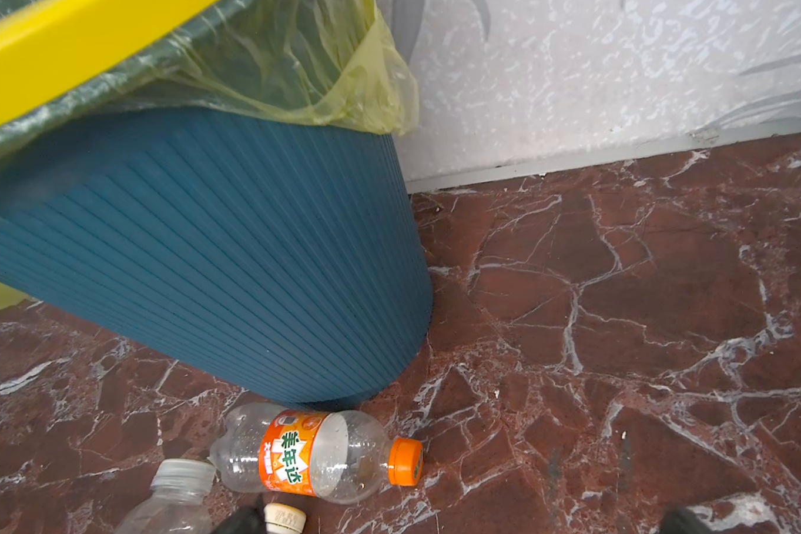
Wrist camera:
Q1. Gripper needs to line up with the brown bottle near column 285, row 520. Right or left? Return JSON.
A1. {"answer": "left"}

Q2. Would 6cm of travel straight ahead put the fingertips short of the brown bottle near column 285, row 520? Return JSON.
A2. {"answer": true}

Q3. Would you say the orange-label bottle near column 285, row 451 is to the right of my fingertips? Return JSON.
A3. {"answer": false}

